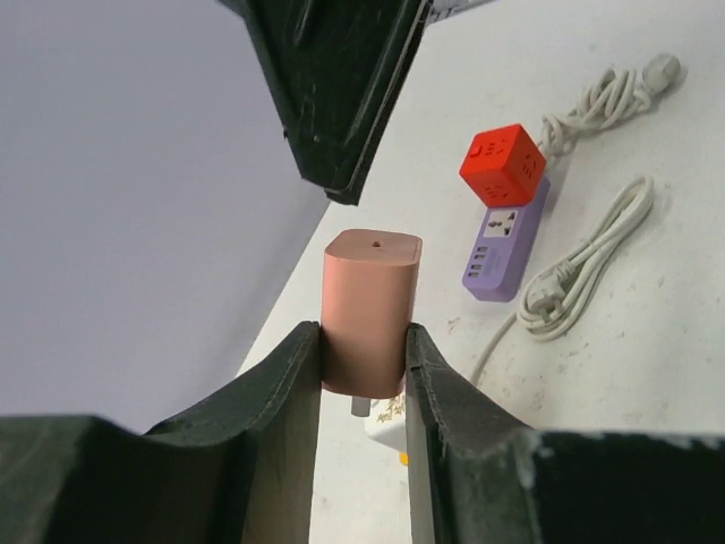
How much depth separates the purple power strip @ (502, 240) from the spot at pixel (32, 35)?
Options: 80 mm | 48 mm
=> 80 mm
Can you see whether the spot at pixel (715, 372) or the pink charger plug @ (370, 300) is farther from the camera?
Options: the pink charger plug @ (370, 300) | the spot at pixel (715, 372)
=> the spot at pixel (715, 372)
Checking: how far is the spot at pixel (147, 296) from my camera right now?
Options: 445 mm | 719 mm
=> 719 mm
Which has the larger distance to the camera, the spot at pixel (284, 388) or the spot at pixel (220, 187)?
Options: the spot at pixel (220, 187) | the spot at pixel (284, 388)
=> the spot at pixel (220, 187)
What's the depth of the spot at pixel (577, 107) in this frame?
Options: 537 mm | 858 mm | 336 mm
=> 537 mm
